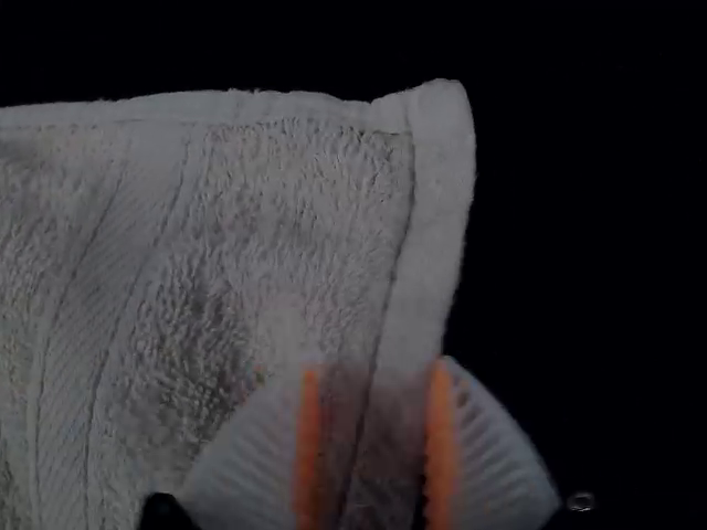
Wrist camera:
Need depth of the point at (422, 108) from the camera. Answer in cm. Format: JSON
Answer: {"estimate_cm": 13.4}
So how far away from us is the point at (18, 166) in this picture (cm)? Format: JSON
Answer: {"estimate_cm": 14.3}
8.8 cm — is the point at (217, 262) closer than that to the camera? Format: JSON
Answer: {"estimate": false}
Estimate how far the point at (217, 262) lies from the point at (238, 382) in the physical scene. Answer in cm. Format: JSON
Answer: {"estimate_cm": 2.7}
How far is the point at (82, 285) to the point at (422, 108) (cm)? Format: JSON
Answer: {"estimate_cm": 9.0}
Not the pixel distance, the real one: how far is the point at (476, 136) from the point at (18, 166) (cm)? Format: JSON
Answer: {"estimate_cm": 12.2}
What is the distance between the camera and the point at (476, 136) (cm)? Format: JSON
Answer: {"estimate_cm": 12.9}
